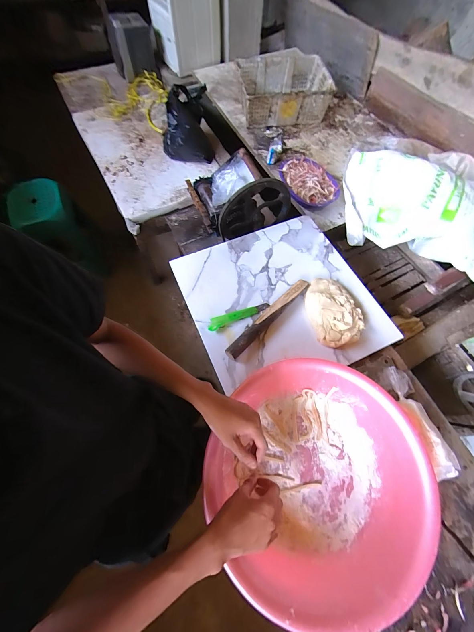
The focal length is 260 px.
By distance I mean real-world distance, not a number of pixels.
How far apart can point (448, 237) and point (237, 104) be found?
126.9cm

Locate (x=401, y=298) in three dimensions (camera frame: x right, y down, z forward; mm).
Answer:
(754, -80, 1182)

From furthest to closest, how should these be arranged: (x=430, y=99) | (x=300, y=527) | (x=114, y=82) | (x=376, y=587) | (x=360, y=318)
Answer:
(x=114, y=82) → (x=430, y=99) → (x=360, y=318) → (x=300, y=527) → (x=376, y=587)

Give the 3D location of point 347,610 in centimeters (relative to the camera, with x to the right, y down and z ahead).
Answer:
(17.4, 46.4, 40.7)

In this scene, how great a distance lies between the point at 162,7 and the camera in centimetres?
123.4

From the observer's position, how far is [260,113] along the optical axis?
1.36 metres

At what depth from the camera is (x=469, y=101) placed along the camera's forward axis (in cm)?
115.5

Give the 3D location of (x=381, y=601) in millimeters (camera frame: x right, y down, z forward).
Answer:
(230, 453, 410)

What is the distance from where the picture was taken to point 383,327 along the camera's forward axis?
697 millimetres

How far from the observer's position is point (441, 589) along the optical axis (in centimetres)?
49.7

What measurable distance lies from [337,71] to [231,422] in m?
2.10

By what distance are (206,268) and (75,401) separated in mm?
555

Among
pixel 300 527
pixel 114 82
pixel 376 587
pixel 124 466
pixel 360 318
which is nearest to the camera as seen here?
pixel 124 466

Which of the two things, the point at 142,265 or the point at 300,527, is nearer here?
the point at 300,527

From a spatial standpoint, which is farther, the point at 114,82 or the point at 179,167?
the point at 114,82

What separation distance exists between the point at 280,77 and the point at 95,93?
1.06 metres

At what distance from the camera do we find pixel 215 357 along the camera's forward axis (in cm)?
65.6

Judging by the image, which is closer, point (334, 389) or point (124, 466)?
point (124, 466)

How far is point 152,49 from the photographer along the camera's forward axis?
4.723 feet

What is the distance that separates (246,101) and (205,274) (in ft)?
3.42

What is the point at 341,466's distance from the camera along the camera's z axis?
56.9 centimetres

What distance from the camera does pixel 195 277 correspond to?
0.75m

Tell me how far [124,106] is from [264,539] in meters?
1.91
